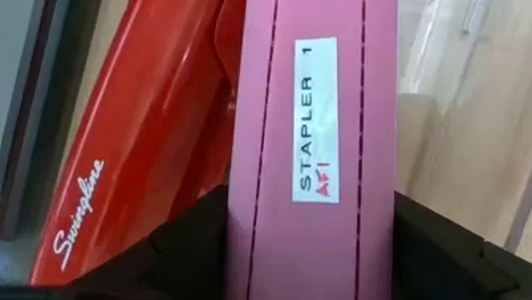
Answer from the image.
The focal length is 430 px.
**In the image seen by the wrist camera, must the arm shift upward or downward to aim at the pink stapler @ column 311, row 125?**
up

